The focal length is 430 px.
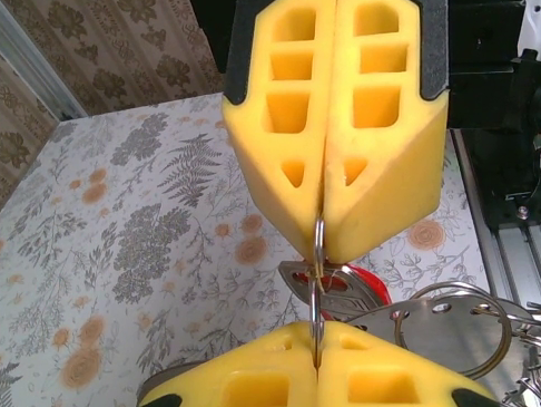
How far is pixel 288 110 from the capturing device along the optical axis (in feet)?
0.323

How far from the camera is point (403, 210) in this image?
0.095 metres

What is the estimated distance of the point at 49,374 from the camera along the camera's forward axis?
502mm

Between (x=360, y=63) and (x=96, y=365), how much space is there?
19.34 inches

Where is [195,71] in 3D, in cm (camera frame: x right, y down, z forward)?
(-14.3, -25.1, 83.2)

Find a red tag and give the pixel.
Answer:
(357, 279)

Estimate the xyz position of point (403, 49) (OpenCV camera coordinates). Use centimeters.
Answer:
(2.9, -3.4, 9.2)

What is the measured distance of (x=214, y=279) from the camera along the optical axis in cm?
51.6

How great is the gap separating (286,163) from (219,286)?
43.4cm

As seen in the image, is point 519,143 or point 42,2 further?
point 42,2

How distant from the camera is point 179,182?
64.8 cm

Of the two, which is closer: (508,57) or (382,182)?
(382,182)

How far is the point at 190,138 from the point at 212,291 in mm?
297

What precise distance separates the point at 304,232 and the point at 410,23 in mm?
53

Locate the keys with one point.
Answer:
[332, 290]

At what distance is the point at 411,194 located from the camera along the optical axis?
0.307 feet

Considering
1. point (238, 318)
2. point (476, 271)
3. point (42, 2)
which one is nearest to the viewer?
point (476, 271)

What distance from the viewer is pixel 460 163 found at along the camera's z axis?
0.510 metres

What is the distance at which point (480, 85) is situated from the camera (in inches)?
5.33
